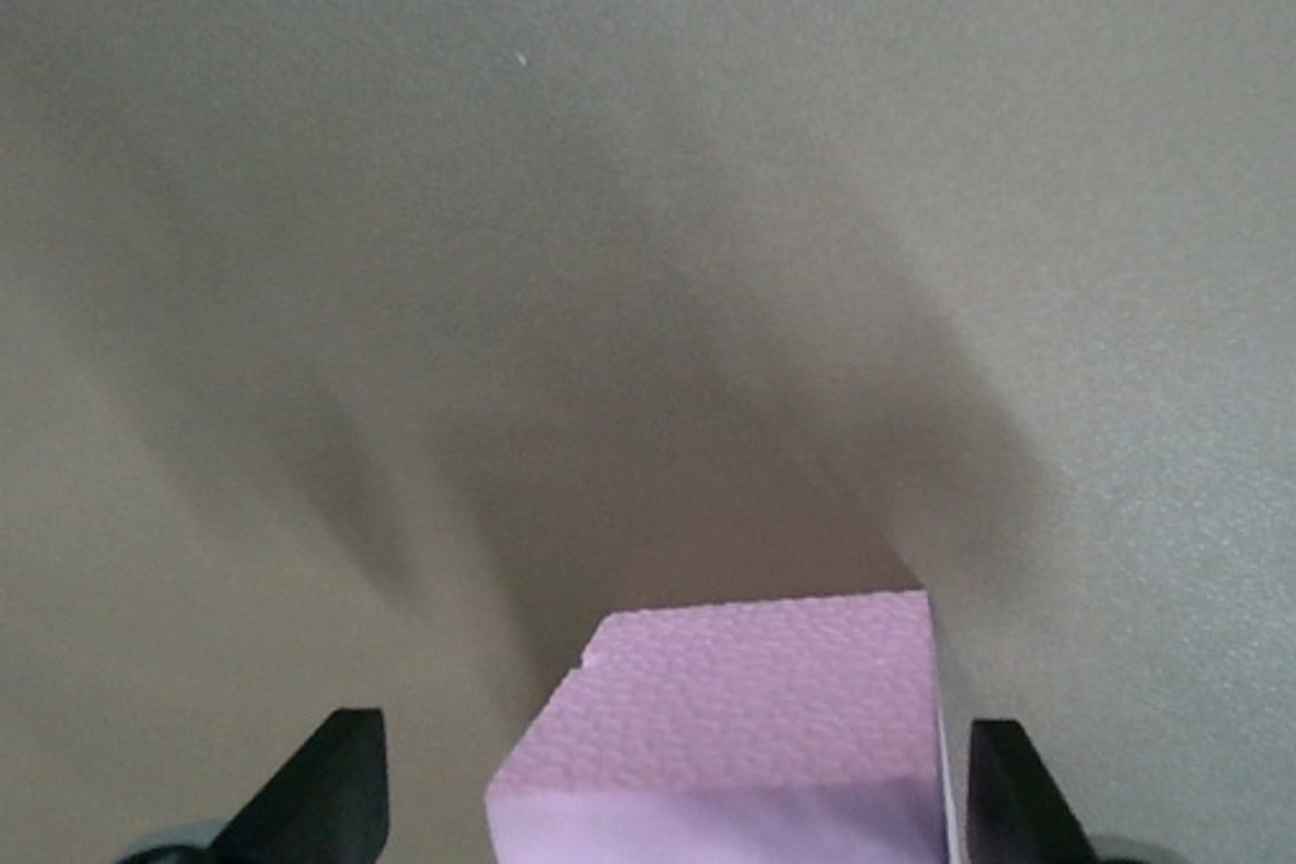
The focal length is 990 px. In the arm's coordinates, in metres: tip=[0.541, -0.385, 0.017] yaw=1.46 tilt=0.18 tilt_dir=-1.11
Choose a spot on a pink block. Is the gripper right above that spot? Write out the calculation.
Pink block: at (719, 803)
Spot straight below the gripper: (679, 769)
Offset right in the image ≈ 0.013 m
Offset up in the image ≈ 0.018 m (as if seen from straight overhead; perspective puts the point's pixel below the landing spot)
Image right, in the arm's axes = (cos(yaw), sin(yaw)) = (cos(1.46), sin(1.46)) = (0.111, 0.994)
Image up, in the arm's axes = (-sin(yaw), cos(yaw)) = (-0.994, 0.111)
Move = offset right × image right + offset up × image up = 0.013 × (0.111, 0.994) + 0.018 × (-0.994, 0.111) = (-0.016, 0.015) m
New position = tip + move = (0.541, -0.385) + (-0.016, 0.015) = (0.525, -0.370) m
Distance to move = √((-0.016)² + 0.015²) = 0.022 m
Lined up (within 0.02 m)? 0.022 ≥ 0.02, so no
